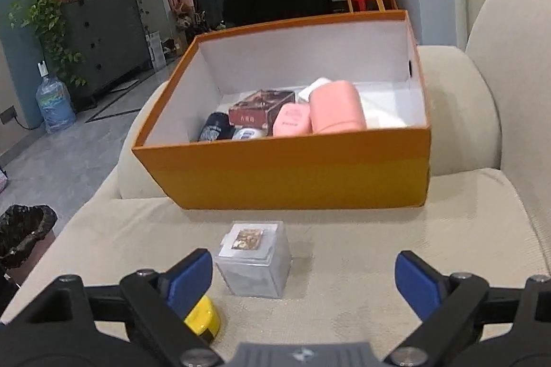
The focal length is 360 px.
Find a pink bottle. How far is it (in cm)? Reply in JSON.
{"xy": [335, 102], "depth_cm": 34.4}
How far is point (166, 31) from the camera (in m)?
4.11
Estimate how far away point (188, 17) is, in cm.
457.0
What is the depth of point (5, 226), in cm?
76.6
